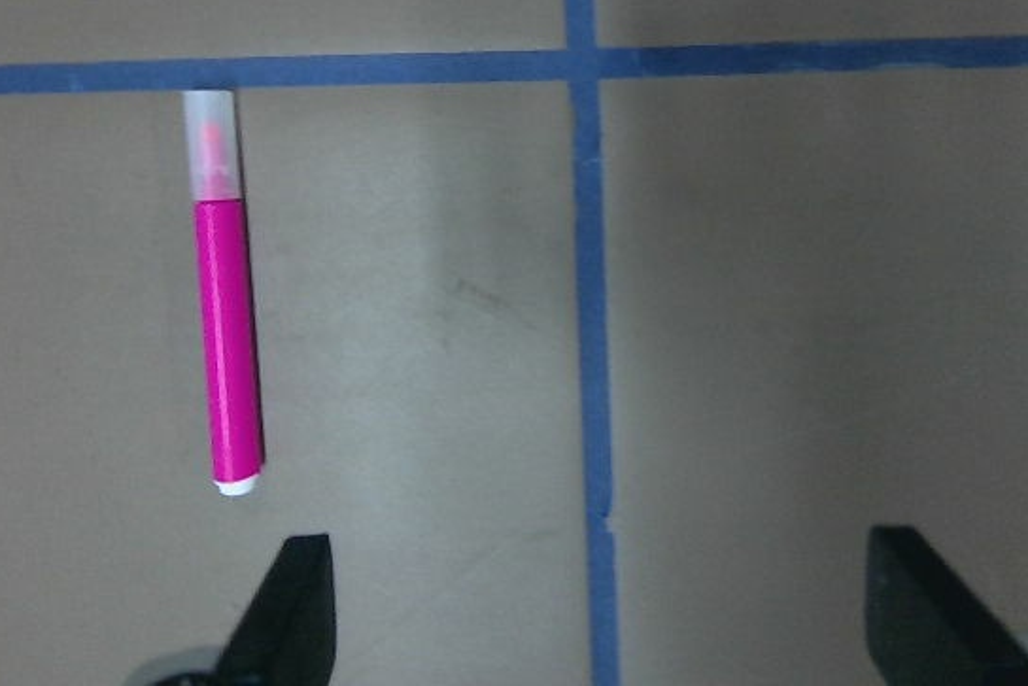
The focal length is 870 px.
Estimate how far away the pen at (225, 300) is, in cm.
28.9
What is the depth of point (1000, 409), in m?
0.287
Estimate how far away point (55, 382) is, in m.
0.291
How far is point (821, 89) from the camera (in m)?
0.277
